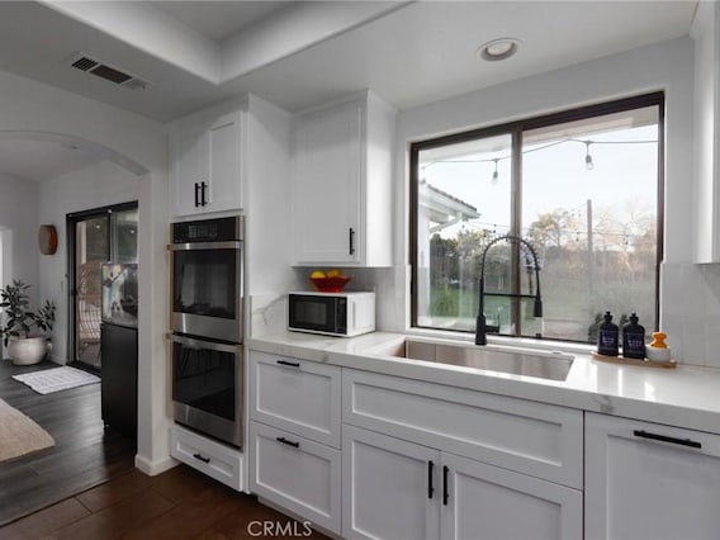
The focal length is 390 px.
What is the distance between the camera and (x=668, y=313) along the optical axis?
1.82m

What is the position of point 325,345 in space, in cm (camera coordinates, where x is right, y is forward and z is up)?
(-18, 203, -39)

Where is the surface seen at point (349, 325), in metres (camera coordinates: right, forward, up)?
(-0.06, 2.26, -0.32)

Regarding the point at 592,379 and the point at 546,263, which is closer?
the point at 592,379

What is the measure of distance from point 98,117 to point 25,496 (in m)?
2.27

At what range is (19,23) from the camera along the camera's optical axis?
5.07ft

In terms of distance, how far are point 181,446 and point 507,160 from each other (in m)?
2.70

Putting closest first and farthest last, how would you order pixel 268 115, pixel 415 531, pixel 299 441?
pixel 415 531
pixel 299 441
pixel 268 115

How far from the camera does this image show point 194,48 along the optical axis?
1.97m

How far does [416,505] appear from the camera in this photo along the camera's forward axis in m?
1.67

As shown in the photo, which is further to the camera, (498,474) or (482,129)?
(482,129)

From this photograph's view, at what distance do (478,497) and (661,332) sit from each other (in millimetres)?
1083

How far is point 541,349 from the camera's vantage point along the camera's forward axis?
2029 millimetres

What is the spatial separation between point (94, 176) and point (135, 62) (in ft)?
11.5

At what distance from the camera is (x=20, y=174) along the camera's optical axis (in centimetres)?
533

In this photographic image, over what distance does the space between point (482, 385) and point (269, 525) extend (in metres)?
1.42

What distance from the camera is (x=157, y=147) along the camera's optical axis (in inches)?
102

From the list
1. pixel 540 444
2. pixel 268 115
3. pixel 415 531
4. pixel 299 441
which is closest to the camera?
pixel 540 444

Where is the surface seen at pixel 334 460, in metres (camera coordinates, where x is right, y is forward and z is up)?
(-0.13, 1.89, -0.91)

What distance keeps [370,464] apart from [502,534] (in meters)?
0.58

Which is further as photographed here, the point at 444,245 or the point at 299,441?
the point at 444,245

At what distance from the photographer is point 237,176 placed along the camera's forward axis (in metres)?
2.26

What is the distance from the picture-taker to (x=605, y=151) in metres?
2.05
